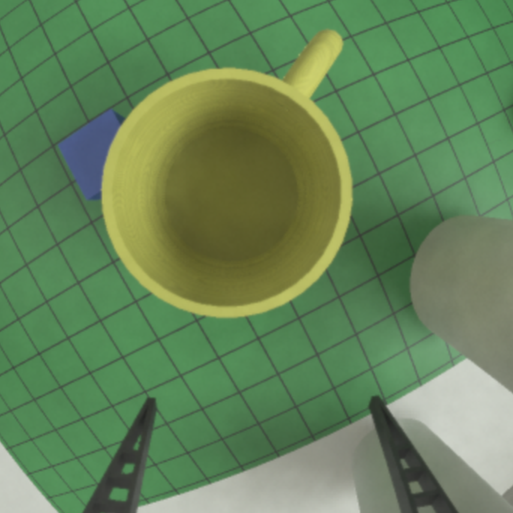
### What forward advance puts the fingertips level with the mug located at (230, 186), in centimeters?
~8.8cm.

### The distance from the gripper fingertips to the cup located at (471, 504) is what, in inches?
~3.8in.

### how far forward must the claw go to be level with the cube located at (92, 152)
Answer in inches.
~2.8in.

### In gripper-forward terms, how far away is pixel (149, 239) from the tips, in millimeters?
~35mm.

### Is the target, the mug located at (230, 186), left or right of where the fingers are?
Left.

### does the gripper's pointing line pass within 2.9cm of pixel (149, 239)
Nope.

